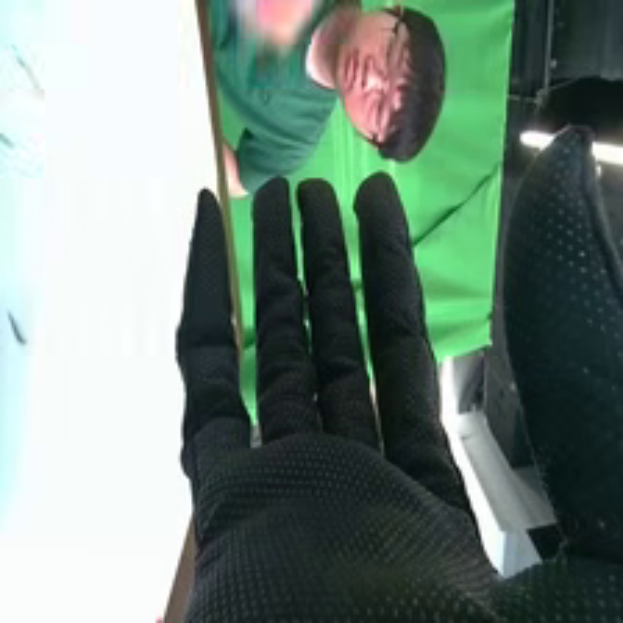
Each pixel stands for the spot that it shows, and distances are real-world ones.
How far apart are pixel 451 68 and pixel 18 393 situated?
1761 mm

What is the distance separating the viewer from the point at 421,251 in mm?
1714

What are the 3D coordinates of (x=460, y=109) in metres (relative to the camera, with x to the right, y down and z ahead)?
(0.740, -0.570, 1.588)

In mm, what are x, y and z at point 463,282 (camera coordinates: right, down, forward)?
(842, -85, 1776)

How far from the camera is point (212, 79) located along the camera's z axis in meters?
0.47

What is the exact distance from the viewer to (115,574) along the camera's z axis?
196mm

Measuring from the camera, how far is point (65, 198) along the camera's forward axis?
0.18 m

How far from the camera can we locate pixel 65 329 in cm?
17.1

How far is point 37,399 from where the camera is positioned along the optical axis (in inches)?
6.00

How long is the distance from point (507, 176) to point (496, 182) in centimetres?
190.4

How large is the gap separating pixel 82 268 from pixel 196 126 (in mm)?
238

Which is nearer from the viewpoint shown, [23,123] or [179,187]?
[23,123]

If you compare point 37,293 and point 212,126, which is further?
point 212,126

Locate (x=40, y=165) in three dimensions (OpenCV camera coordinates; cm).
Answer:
(-14.4, -4.2, 16.3)

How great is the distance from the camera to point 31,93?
0.16 metres

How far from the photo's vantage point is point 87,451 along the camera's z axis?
18.1 centimetres

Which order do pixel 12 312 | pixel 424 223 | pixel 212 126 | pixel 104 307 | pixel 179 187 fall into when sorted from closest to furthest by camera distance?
pixel 12 312, pixel 104 307, pixel 179 187, pixel 212 126, pixel 424 223

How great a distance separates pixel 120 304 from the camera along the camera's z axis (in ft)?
0.72

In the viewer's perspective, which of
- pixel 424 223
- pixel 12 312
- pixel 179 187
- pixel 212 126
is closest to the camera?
pixel 12 312

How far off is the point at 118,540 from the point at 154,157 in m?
0.18

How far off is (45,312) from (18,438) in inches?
1.46

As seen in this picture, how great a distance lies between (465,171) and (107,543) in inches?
70.88
